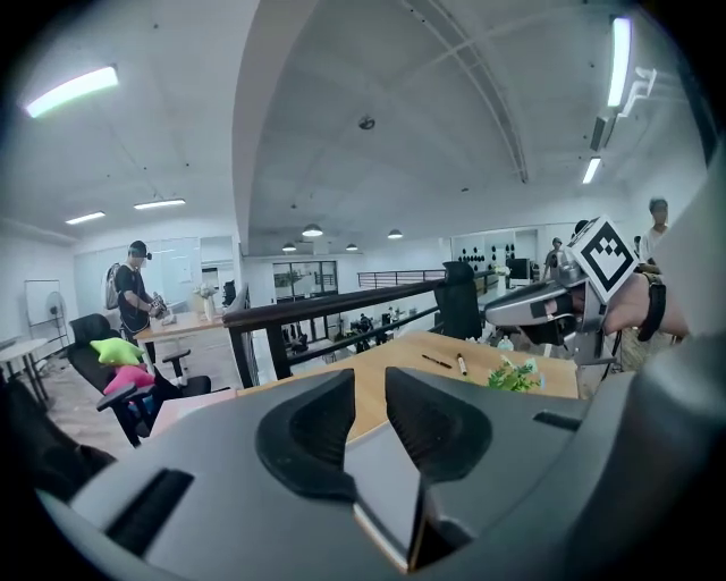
- Tell me how far into the scene the point at (348, 320) sits, measured from the camera.
- About 8.95 m.
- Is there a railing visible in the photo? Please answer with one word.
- Yes
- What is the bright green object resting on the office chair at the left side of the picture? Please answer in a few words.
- A star-shaped cushion or plush
- Check whether the point at (475, 171) lies at a greater depth than the point at (387, 142). Yes or no?
- Yes.
- Which has the larger depth value, the point at (438, 152) or the point at (463, 337)?
- The point at (438, 152).
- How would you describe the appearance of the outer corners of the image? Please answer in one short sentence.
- The corners are dark, as is typical of vignetting from a wide-angle lens.
- Camera-to-point at (516, 376) range?
- About 0.25 m.
